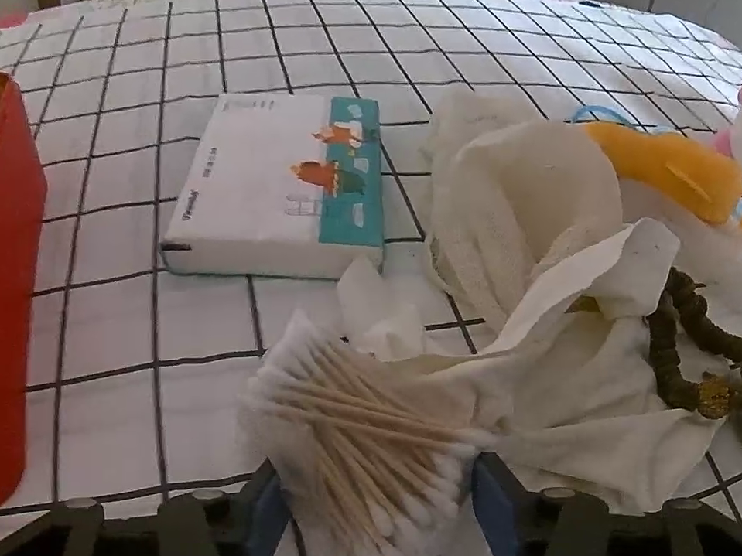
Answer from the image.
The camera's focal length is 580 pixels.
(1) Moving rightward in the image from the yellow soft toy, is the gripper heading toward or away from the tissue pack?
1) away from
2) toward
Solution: 1
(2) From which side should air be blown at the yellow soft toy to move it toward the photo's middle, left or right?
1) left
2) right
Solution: 2
